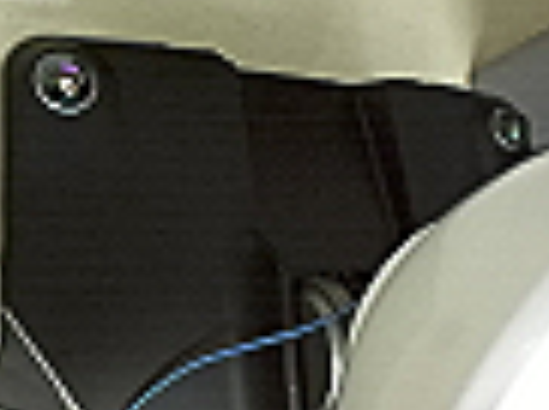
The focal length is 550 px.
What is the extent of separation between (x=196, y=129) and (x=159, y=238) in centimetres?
11.3

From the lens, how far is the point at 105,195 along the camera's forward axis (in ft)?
1.51

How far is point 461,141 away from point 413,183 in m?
0.11

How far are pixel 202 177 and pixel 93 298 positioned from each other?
145mm

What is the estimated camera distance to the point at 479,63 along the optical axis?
1.15 m

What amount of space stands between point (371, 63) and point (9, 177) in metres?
0.74

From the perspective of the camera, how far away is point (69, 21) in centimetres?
78.1

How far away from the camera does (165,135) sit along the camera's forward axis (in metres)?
0.50

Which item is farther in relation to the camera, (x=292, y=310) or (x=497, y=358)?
(x=292, y=310)

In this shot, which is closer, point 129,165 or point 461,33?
point 129,165

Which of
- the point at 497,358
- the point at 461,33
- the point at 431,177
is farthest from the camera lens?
the point at 461,33

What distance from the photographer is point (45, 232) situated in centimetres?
43.3

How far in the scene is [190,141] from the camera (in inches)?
19.89

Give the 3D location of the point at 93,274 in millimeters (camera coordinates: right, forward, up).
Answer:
(-147, 435, -56)

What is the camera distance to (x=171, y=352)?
0.43 meters

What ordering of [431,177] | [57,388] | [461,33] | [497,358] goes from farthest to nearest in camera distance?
[461,33], [431,177], [57,388], [497,358]

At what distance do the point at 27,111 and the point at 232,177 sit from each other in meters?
0.19

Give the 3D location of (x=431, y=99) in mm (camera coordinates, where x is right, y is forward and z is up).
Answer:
(188, 678, 127)

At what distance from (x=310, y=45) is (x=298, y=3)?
0.08 metres

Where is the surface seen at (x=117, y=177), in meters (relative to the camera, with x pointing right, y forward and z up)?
(-0.136, 0.469, 0.024)

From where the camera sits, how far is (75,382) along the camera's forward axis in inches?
15.80

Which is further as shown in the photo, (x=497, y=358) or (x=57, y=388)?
(x=57, y=388)

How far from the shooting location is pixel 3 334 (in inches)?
15.76
